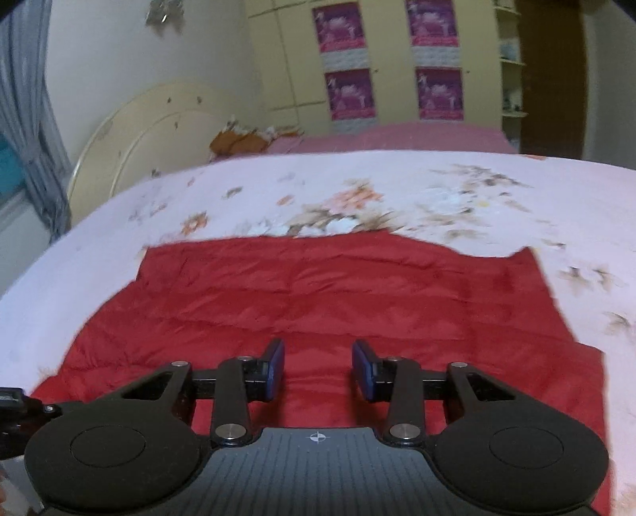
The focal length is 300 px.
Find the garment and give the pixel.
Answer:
[337,294]

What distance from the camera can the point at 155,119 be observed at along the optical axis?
1250 mm

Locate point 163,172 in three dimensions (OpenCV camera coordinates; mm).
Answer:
(-857, -557, 1387)

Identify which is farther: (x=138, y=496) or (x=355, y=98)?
(x=355, y=98)

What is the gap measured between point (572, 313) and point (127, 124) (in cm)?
168.2

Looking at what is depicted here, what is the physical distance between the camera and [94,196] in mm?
1007

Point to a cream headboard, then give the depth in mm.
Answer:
(131, 142), 1146 mm

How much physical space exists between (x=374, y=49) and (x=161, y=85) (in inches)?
62.98

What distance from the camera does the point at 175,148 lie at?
4.726 ft

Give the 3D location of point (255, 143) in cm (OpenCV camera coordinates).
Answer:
(-43.2, -87.0, 180.1)

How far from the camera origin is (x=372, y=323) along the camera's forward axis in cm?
18.6

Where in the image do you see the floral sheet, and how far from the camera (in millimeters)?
(397, 191), 483 millimeters

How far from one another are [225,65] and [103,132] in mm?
1211

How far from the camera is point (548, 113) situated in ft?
6.245

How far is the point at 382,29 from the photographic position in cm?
166.3

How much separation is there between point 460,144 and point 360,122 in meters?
1.152

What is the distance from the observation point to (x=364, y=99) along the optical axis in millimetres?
2117

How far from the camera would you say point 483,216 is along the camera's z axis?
381mm

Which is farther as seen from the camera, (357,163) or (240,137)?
(240,137)

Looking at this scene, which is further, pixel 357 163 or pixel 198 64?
pixel 198 64
